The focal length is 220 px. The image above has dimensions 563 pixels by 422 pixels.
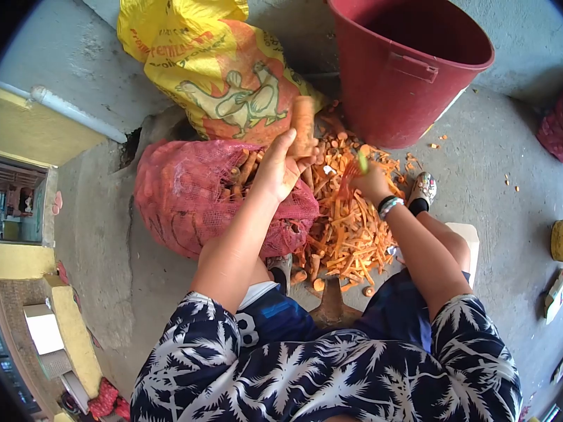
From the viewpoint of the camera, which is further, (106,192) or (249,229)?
(106,192)

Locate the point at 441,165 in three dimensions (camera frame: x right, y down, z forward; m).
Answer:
(0.652, -0.194, 0.696)

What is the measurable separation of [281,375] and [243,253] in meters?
0.179

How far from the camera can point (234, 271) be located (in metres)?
0.295

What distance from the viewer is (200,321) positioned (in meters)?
0.220

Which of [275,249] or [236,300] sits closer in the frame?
[236,300]

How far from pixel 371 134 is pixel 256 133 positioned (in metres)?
0.413

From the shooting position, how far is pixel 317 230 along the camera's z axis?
0.749 m

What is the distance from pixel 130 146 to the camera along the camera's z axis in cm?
128.1

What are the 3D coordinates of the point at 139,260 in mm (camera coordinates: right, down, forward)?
(-824, 278, 1033)

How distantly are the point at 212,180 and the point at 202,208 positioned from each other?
96 millimetres

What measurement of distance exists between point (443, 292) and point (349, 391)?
0.206m

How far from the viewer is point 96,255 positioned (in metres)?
1.106

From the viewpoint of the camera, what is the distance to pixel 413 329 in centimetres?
28.7

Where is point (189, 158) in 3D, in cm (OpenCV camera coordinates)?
(-32.8, -18.6, 70.0)

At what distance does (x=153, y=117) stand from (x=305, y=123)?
1216mm

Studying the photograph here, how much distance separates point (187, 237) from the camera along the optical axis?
0.658 m

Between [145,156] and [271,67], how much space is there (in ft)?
1.969

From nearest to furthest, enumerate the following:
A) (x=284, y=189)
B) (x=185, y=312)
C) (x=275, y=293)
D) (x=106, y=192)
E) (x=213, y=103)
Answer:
(x=185, y=312) < (x=284, y=189) < (x=275, y=293) < (x=213, y=103) < (x=106, y=192)

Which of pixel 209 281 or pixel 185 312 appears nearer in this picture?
pixel 185 312

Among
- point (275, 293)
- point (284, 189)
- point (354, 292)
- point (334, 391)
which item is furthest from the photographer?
point (354, 292)

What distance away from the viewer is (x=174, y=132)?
1.067 m

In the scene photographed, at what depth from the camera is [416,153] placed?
72.7 centimetres
